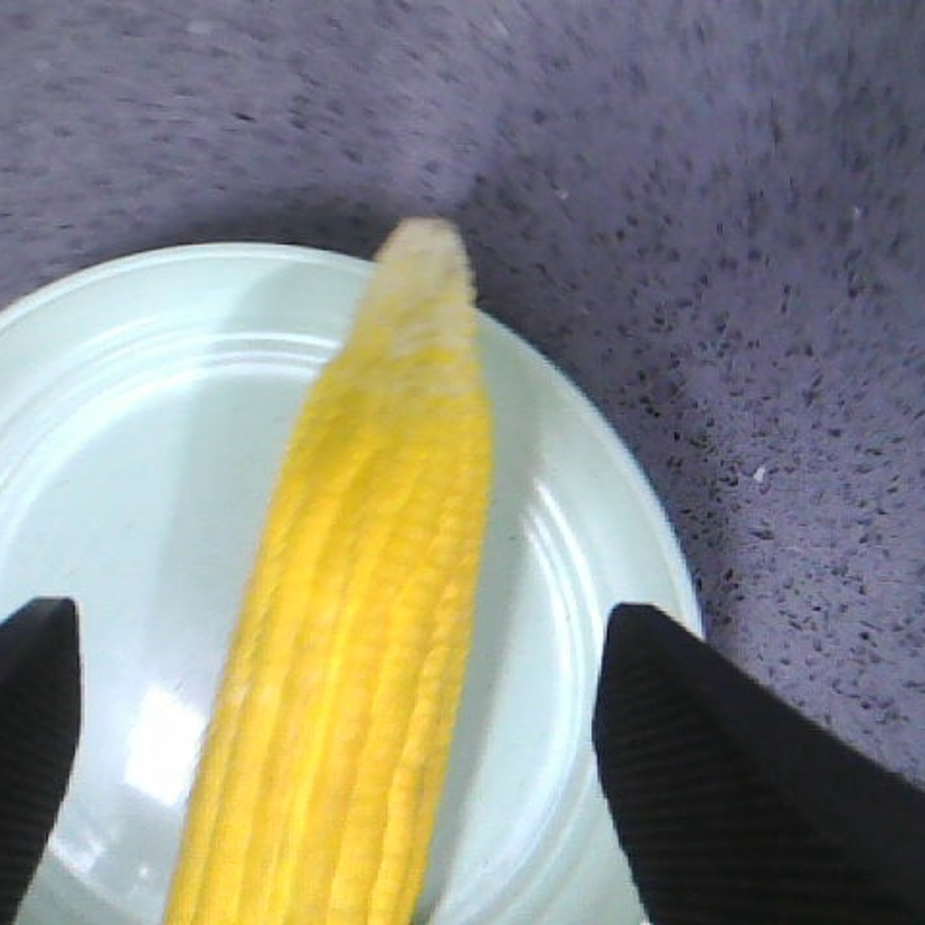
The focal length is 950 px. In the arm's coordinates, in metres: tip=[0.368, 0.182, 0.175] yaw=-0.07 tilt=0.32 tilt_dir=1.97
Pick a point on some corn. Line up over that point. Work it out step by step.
Corn: at (328, 742)
Going straight down, the gripper lands at: (381, 580)
Gap right in the image ≈ -0.009 m
Gap up in the image ≈ -0.029 m
Image right, in the arm's axes = (cos(yaw), sin(yaw)) = (cos(-0.07), sin(-0.07)) = (0.998, -0.070)
Image up, in the arm's axes = (-sin(yaw), cos(yaw)) = (0.070, 0.998)
Move = gap right · image right + gap up · image up = -0.009 · (0.998, -0.070) + (-0.029) · (0.070, 0.998) = (-0.011, -0.028) m
Goal = tip + move = (0.368, 0.182) + (-0.011, -0.028) = (0.357, 0.154) m
Distance to move = √((-0.011)² + (-0.028)²) = 0.030 m
Lined up before the move (within 0.02 m)? 0.030 ≥ 0.02, so no
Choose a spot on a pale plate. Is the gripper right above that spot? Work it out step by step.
Pale plate: at (87, 453)
Going straight down, the gripper lands at: (381, 580)
Gap right in the image ≈ -0.077 m
Gap up in the image ≈ 0.015 m
Image right, in the arm's axes = (cos(yaw), sin(yaw)) = (cos(-0.07), sin(-0.07)) = (0.998, -0.070)
Image up, in the arm's axes = (-sin(yaw), cos(yaw)) = (0.070, 0.998)
Move = gap right · image right + gap up · image up = -0.077 · (0.998, -0.070) + 0.015 · (0.070, 0.998) = (-0.076, 0.020) m
Goal = tip + move = (0.368, 0.182) + (-0.076, 0.020) = (0.292, 0.202) m
Distance to move = √((-0.076)² + 0.020²) = 0.079 m
Lined up (within 0.02 m)? 0.079 ≥ 0.02, so no
